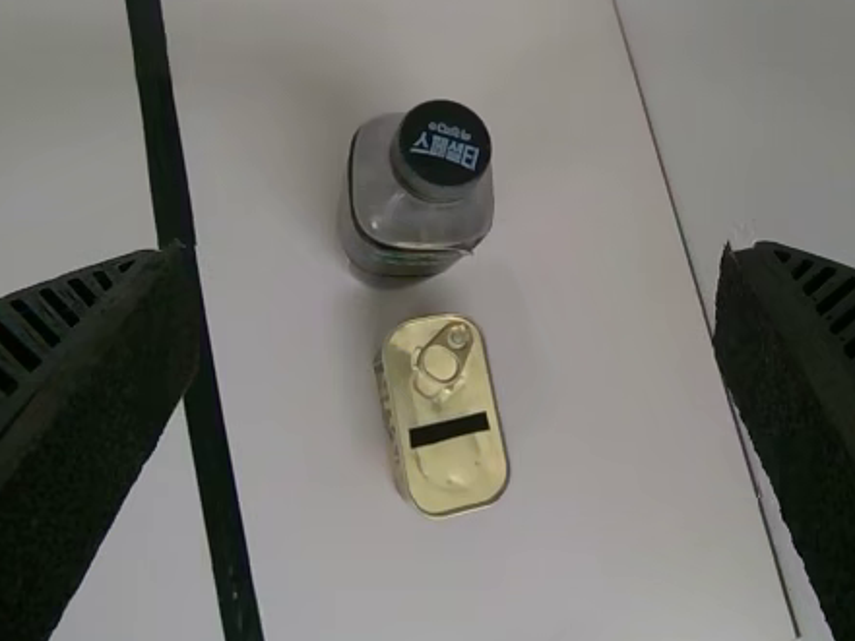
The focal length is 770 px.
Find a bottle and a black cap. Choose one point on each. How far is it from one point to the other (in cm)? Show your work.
Bottle: at (417, 190), depth ~ 30.7 cm
Black cap: at (443, 150), depth ~ 30.5 cm
Offset in the image plane ~ 1.9 cm
Depth offset = 30.7 - 30.5 = 0.2 cm
Total distance = sqrt(offset in the image plane**2 + depth offset**2) = sqrt(1.9**2 + 0.2**2) = 1.9 cm
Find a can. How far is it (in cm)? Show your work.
Pixel: (435, 382)
Edge pixels: (421, 319), (460, 512)
Apparent span = sqrt((460 - 421)**2 + (512 - 319)**2) = 197 px
Physical span ~ 10.0 cm
Distance = focal length * physical span / apparent span = 770 * 10.0 / 197 = 39.1 cm
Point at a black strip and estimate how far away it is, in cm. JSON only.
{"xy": [167, 169], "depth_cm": 43.2}
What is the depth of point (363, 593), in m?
0.403
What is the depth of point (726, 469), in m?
0.482
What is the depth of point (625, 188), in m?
0.515
